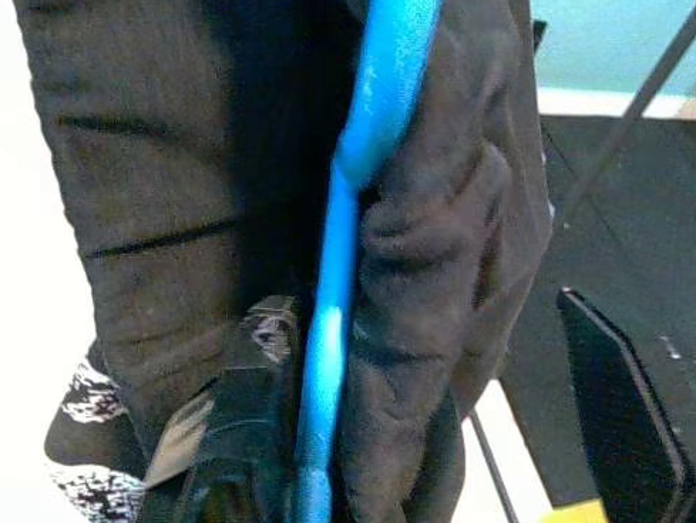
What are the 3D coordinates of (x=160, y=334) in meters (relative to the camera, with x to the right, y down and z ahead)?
(-0.037, 0.014, 0.117)

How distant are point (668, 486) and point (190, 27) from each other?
10.1 cm

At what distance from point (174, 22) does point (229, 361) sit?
61 mm

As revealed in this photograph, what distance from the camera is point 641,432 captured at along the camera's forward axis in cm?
7.4

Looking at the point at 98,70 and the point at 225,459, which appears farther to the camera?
the point at 98,70

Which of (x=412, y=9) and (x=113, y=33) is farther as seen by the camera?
(x=113, y=33)

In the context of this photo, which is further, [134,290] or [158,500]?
[134,290]

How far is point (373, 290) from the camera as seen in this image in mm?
81

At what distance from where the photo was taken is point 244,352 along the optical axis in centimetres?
8.0

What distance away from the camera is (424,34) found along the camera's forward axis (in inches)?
2.57

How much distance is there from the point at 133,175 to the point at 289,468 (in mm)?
62

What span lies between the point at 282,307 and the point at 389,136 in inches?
1.18

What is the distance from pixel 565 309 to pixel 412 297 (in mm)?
32

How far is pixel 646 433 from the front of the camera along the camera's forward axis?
7.3 cm

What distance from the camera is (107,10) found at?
98 millimetres

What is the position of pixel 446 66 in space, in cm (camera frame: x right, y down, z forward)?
(1.3, -2.5, 7.1)

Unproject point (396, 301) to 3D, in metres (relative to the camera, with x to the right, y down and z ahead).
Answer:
(0.007, 0.005, 0.080)

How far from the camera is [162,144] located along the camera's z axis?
0.11 meters

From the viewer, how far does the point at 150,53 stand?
0.328ft

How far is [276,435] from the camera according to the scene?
2.89 inches
